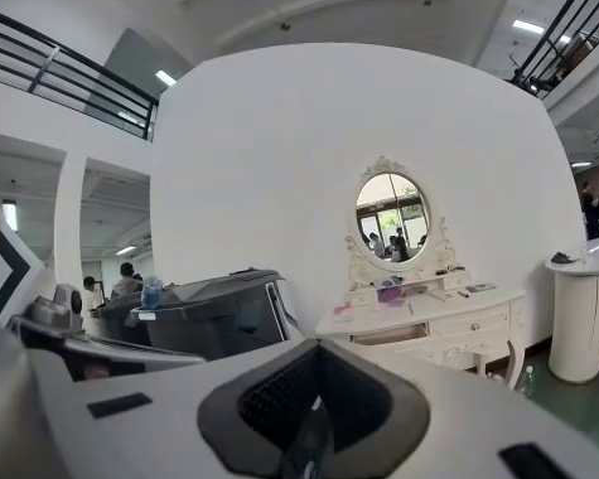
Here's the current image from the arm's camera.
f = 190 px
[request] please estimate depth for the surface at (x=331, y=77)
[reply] about 1.20 metres
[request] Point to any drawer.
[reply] (x=391, y=334)
